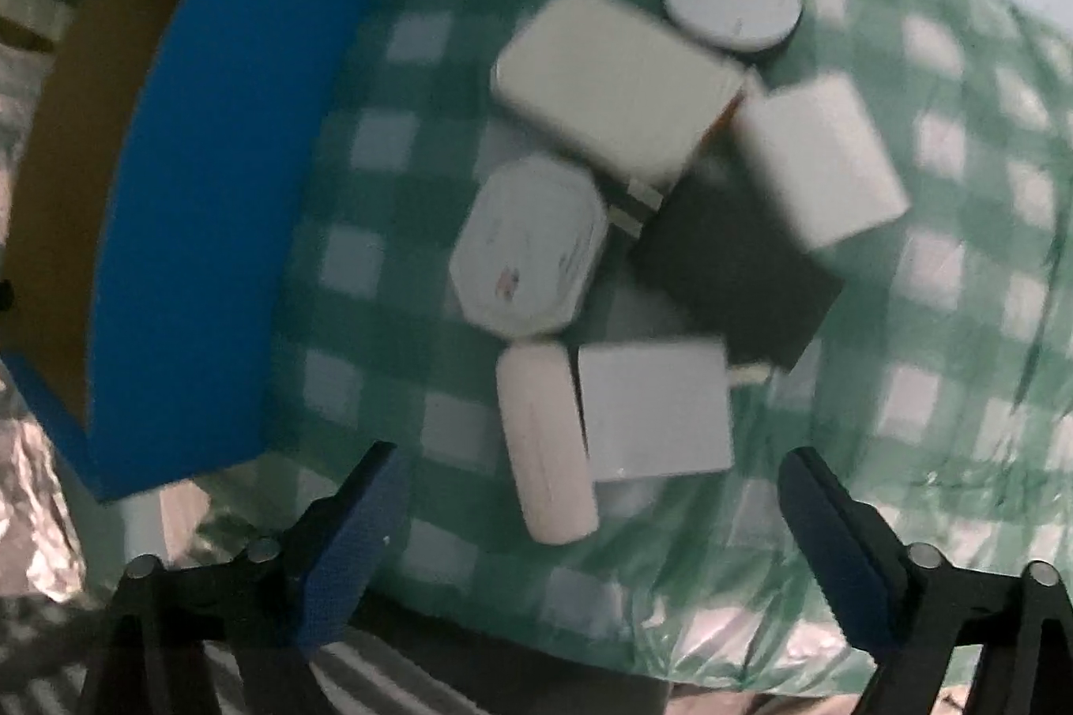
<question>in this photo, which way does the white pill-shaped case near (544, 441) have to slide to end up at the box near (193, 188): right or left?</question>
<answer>left</answer>
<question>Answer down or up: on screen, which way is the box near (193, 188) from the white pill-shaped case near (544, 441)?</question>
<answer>up</answer>
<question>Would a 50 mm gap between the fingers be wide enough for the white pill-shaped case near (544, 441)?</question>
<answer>yep</answer>
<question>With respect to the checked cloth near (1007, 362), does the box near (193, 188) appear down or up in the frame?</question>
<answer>up</answer>
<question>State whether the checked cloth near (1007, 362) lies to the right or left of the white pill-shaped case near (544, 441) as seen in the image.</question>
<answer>right</answer>
